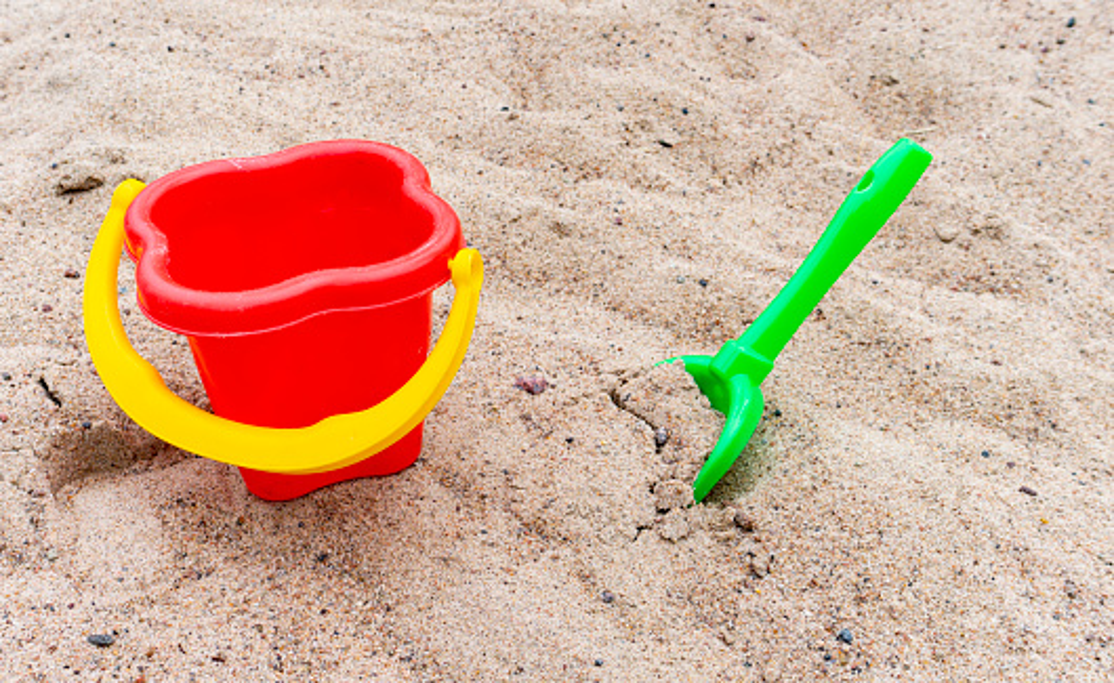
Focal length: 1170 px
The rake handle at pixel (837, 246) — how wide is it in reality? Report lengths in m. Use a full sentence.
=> From the image, the width of the rake handle at pixel (837, 246) is estimated at 0.019 m.
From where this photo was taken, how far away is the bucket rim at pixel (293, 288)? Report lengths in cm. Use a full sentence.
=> The bucket rim at pixel (293, 288) appears at a camera distance of 47.2 cm.
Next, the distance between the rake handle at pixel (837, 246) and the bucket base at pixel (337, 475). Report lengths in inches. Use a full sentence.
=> In the real scene, the rake handle at pixel (837, 246) and the bucket base at pixel (337, 475) are separated by 10.5 in, point to point.
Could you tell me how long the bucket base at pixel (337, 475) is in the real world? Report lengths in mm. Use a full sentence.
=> Physically, the bucket base at pixel (337, 475) is about 85 mm in length.
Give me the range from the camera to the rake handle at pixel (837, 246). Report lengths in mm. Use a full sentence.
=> The estimated depth of the rake handle at pixel (837, 246) from the camera is 572 mm.
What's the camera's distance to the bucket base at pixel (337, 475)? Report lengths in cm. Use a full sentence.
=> The estimated depth of the bucket base at pixel (337, 475) from the camera is 56.4 cm.
